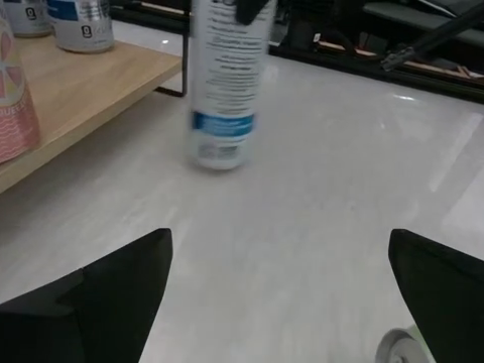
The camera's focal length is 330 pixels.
Operator: Give the distance from the end effector fingertips to the white can located at [231, 43]. (Unit: mm) Leave out the unit.
Robot: 160
